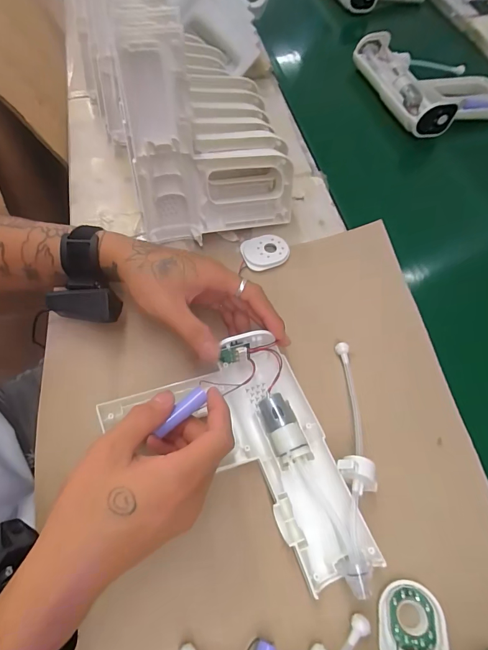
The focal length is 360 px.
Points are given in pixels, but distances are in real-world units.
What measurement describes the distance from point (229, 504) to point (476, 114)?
2.135 ft

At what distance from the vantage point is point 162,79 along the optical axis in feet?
1.118

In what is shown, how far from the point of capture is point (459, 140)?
0.608 metres

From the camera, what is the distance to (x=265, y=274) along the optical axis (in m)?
0.440

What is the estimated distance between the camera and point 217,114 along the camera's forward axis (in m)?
0.437

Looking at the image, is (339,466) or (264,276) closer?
(339,466)

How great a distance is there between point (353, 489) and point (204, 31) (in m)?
0.631

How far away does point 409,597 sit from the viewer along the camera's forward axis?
29.0 cm

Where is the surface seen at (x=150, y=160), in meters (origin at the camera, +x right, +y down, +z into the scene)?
(-0.100, -0.176, 0.380)

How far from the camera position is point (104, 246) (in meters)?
0.337

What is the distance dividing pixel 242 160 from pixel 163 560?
0.405 metres

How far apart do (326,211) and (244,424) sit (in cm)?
29.1

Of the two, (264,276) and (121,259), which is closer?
(121,259)

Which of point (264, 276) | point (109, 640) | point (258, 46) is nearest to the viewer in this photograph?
point (109, 640)

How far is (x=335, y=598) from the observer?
11.41 inches

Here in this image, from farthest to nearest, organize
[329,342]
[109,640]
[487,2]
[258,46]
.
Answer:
[487,2] → [258,46] → [329,342] → [109,640]

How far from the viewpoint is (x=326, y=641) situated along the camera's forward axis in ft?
0.896

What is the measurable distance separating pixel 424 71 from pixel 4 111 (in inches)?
24.95

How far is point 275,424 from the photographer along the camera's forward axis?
324 mm

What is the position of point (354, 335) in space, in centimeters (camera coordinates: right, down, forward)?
(11.4, 1.1, 38.7)

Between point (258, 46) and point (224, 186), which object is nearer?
point (224, 186)

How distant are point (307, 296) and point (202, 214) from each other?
0.517 feet

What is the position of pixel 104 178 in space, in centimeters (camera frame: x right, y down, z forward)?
(-19.5, -20.4, 49.0)
